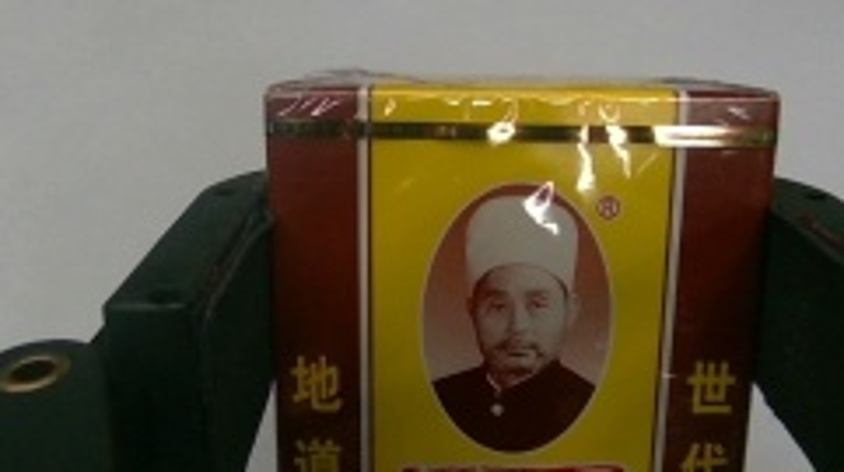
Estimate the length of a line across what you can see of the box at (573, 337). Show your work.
Physical span ≈ 5.5 cm
Endpoints: (278, 337), (751, 337)
Span in pixels = 751 − 278 = 473 px
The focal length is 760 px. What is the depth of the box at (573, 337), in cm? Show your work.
Depth = focal length × physical span ÷ span in pixels = 760 × 5.5 ÷ 473 = 8.8 cm
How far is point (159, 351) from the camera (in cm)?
6.7
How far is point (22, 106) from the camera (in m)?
0.250
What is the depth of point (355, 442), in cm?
9.1
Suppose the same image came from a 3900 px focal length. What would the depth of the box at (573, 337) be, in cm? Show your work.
Depth = focal length × physical span ÷ span in pixels = 3900 × 5.5 ÷ 473 = 45.3 cm
